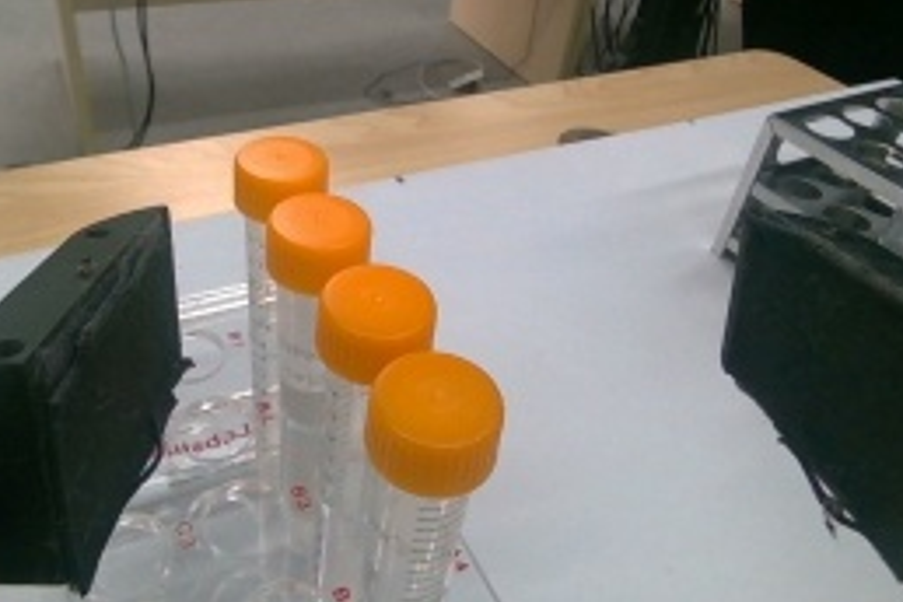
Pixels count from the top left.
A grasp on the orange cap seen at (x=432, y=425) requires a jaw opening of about 2cm.
